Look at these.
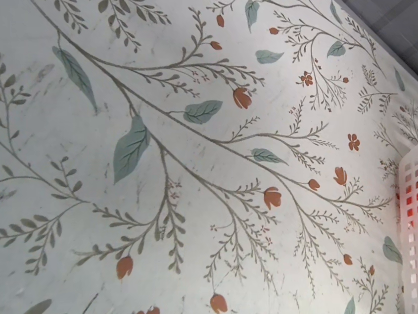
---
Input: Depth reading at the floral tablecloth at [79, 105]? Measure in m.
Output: Around 0.210 meters
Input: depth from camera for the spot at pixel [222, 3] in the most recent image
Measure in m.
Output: Around 0.273 meters
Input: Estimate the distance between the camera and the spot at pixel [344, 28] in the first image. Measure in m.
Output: Around 0.330 meters
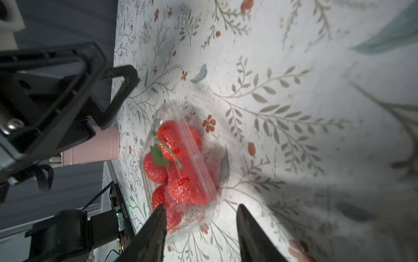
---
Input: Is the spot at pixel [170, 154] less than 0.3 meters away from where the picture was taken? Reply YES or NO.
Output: YES
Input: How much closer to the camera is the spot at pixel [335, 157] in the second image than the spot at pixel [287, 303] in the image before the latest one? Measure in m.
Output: 0.145 meters
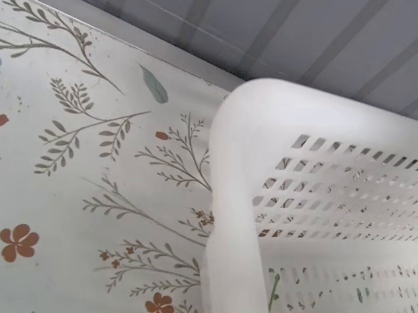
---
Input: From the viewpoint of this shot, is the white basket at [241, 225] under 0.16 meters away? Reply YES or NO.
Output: YES
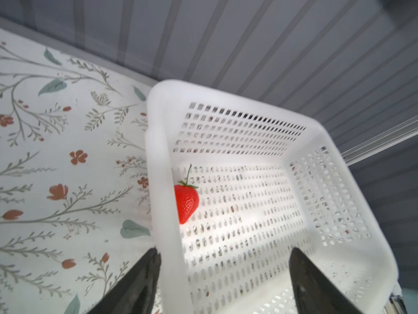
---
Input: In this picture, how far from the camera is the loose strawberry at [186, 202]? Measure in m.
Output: Around 0.201 meters
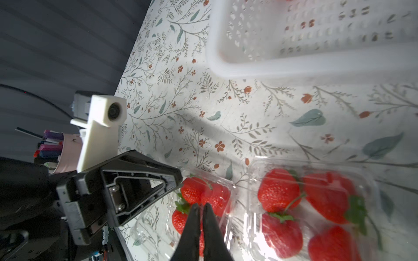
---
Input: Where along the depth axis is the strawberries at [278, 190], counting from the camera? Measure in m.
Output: Around 0.146 meters
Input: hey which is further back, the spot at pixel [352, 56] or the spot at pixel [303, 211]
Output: The spot at pixel [303, 211]
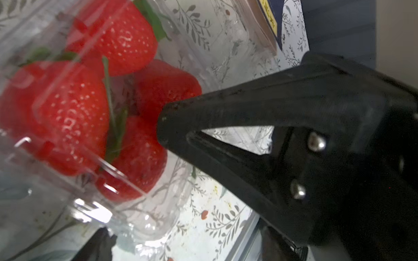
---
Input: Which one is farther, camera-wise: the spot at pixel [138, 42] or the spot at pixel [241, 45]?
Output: The spot at pixel [241, 45]
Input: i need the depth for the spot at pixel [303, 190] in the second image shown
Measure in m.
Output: Around 0.085 meters
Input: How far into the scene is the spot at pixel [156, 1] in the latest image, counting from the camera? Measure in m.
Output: Around 0.154 meters
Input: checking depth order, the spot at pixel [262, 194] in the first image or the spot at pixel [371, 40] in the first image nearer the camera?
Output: The spot at pixel [262, 194] in the first image
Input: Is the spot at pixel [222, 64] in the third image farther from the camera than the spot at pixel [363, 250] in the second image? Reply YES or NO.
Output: YES
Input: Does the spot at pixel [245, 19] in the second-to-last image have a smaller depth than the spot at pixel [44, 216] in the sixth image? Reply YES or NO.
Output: NO
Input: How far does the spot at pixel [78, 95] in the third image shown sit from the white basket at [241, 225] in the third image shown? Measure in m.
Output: Around 0.158 meters
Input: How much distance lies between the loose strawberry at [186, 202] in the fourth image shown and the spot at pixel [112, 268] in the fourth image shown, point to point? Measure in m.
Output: Around 0.090 meters
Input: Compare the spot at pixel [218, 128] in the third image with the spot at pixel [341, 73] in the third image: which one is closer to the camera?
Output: The spot at pixel [218, 128] in the third image
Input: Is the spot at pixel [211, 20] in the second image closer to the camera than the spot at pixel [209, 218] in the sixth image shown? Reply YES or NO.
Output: YES
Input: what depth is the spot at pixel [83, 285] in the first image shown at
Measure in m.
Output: Around 0.186 meters
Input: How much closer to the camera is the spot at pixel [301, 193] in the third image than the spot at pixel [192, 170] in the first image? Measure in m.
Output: 0.033 meters
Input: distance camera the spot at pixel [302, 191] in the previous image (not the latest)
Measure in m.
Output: Around 0.139 meters
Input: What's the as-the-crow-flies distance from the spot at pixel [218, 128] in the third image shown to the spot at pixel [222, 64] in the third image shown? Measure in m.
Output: Around 0.212 meters
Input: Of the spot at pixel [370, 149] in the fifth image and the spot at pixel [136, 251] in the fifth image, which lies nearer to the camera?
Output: The spot at pixel [370, 149] in the fifth image
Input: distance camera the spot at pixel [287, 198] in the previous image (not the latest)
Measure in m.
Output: Around 0.143 meters
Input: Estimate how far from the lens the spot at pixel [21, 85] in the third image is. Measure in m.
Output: Around 0.211 meters
